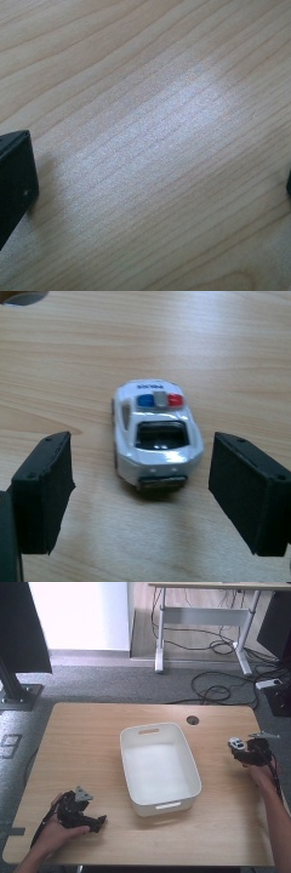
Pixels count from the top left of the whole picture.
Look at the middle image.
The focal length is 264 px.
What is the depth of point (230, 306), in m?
0.218
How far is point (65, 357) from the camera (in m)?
0.185
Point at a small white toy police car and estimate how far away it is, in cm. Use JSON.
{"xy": [157, 435], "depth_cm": 11.6}
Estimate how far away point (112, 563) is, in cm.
11.5
